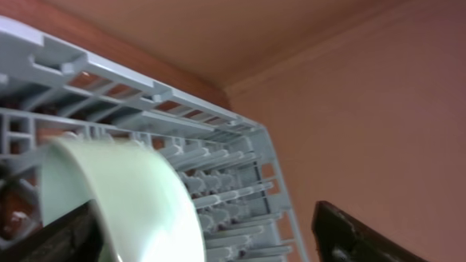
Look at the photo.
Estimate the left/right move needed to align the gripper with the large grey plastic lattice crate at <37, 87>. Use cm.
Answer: left 12.3 centimetres
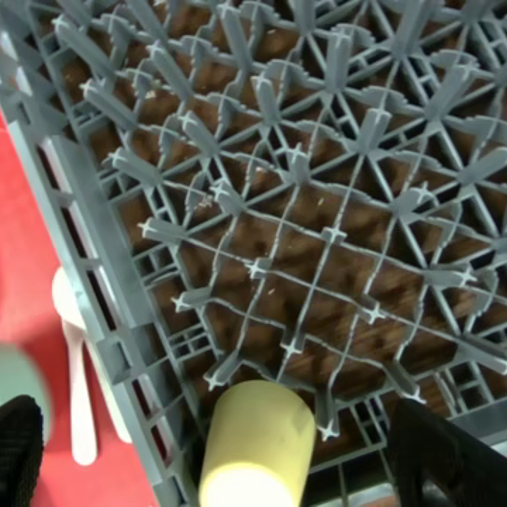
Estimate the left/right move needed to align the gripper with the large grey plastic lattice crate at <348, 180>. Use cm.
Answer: right 10.2 centimetres
